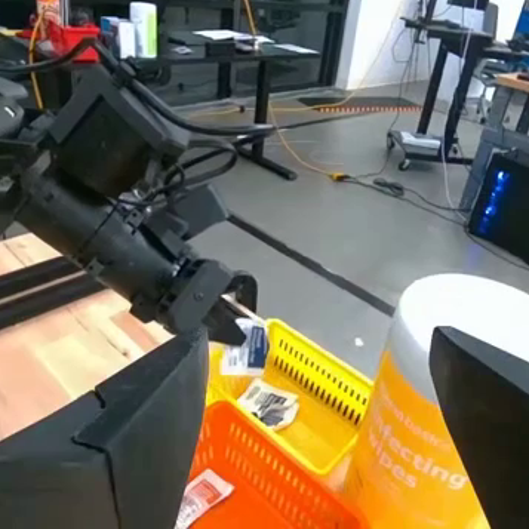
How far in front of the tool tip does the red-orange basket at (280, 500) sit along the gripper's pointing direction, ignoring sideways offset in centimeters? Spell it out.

nineteen centimetres

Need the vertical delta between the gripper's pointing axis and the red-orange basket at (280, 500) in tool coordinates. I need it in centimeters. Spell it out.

down twenty-five centimetres

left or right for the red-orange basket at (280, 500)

left

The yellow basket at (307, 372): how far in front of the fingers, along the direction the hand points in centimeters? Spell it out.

thirty-two centimetres

